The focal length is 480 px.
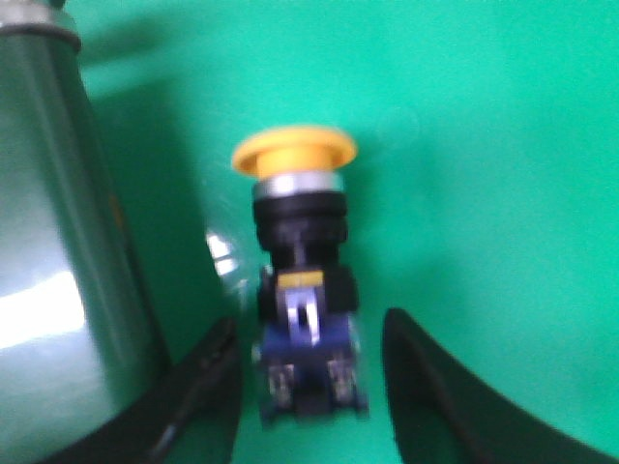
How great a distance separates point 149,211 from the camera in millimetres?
167

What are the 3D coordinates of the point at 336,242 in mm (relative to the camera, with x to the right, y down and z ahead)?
(9, 6, 136)

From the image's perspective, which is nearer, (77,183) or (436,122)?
(77,183)

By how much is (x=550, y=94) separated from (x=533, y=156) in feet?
0.078

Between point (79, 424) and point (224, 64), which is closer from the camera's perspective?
point (79, 424)

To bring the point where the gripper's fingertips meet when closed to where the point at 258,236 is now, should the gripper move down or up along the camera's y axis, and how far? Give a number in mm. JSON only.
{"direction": "up", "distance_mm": 27}

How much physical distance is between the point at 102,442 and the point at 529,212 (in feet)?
0.519

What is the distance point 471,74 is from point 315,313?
108 millimetres

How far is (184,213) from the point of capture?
0.551 ft

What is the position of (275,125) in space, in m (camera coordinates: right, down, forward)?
(-0.011, -0.034, 0.171)

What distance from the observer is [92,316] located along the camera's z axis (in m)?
0.102

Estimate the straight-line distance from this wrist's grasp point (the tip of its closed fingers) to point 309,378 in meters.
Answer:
0.013

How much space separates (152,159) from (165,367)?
0.082 metres

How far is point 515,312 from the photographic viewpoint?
6.89 inches

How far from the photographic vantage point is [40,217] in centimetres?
10.1

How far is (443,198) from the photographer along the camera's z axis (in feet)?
0.571

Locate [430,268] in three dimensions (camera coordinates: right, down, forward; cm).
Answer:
(4.5, 1.7, 17.4)

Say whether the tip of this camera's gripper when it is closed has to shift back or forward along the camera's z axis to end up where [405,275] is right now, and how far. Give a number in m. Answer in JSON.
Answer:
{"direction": "forward", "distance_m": 0.057}

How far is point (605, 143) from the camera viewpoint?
17.7 cm

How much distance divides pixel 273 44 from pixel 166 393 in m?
0.130

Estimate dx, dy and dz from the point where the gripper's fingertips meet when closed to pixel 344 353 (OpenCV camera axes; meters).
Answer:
(0.007, 0.003, 0.011)

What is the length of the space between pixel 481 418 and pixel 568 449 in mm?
12

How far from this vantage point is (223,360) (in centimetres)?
9.6

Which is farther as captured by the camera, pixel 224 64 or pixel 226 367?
pixel 224 64

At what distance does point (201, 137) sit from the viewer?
0.553ft
